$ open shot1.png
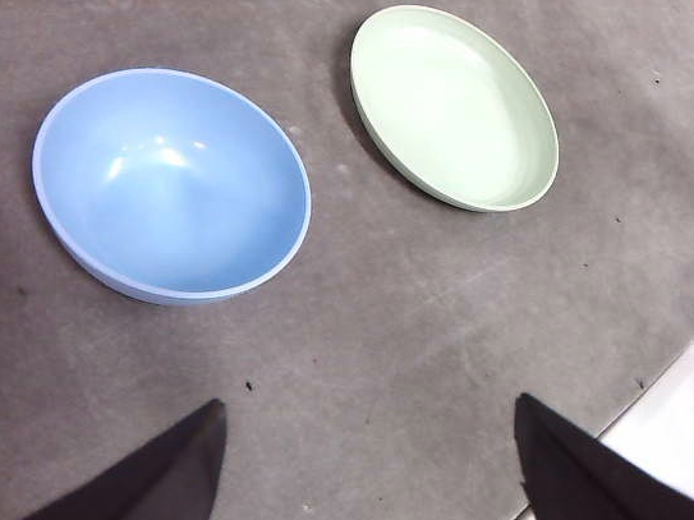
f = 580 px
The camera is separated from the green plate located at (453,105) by 0.503 meters.
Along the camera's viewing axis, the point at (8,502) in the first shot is 0.260 meters out.
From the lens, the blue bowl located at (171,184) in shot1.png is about 0.346 meters away.
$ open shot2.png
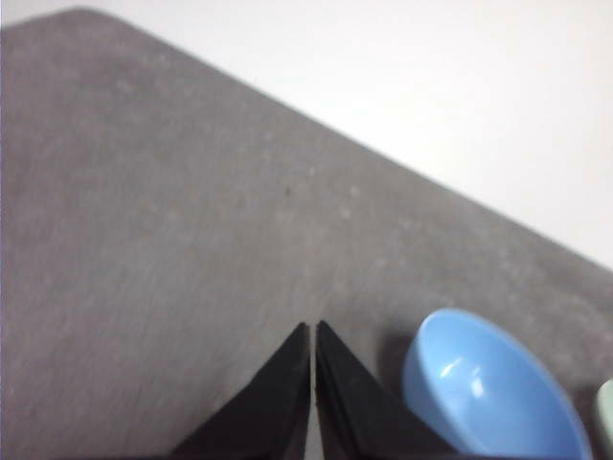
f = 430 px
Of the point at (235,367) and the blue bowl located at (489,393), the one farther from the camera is the blue bowl located at (489,393).
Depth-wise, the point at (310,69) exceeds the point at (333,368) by 0.582 meters.
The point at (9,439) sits 0.189 meters from the camera.
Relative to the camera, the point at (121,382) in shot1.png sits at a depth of 0.301 meters.
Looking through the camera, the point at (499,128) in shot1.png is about 0.515 meters away.
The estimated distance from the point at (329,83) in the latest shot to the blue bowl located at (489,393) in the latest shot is 0.510 meters.
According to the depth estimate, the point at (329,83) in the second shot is 0.688 meters from the camera.
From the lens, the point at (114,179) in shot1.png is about 0.330 meters away.
